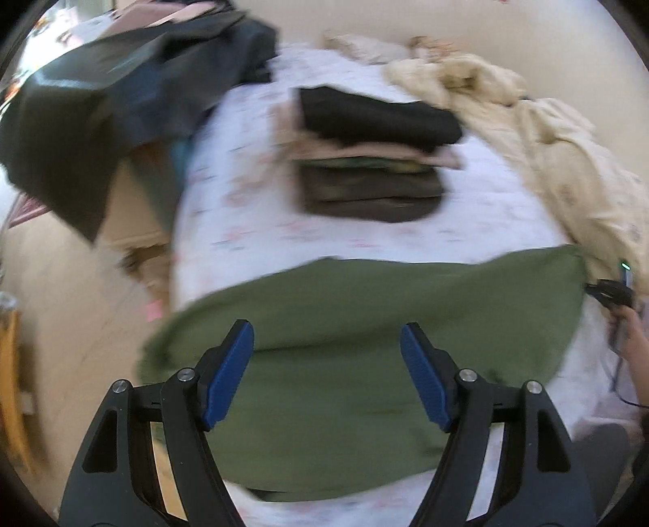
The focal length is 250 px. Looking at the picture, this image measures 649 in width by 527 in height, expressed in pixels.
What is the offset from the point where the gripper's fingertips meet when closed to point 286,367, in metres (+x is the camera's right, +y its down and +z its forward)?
(-0.040, 0.074, 0.107)

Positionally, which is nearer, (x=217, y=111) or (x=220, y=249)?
(x=220, y=249)

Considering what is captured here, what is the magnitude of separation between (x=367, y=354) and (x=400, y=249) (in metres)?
0.178

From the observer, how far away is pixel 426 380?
79 mm

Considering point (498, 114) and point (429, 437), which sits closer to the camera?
point (429, 437)

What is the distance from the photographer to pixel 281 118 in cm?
34.2

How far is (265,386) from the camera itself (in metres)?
0.214

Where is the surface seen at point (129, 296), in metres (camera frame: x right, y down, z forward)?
(-0.697, 0.129, 0.678)

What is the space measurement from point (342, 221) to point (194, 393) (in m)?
0.348

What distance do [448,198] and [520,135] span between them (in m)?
0.585

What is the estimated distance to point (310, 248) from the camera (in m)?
0.354

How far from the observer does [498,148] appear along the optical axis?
0.652m

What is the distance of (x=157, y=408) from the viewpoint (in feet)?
0.192

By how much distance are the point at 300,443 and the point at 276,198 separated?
338 millimetres

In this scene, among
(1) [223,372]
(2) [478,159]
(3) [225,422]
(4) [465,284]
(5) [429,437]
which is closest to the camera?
(1) [223,372]

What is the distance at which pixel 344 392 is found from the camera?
0.249 meters

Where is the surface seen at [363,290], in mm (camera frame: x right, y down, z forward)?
(48, 38, 318)

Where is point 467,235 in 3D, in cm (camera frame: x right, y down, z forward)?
(27.3, -4.9, 43.0)

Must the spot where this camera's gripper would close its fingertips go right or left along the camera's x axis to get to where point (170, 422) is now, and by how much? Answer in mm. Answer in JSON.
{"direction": "left", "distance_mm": 44}

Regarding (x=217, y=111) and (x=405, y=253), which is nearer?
(x=405, y=253)

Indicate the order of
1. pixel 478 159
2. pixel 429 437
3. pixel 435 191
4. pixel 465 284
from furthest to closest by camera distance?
pixel 478 159
pixel 435 191
pixel 465 284
pixel 429 437

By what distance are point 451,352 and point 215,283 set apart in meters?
0.321

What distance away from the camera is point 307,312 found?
0.928 feet

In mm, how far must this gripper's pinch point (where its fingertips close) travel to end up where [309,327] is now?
151

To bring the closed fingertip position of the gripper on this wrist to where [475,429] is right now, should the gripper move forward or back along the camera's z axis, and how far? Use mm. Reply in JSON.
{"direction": "back", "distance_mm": 82}

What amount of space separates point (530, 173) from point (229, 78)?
37.14 inches

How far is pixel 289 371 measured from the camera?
236mm
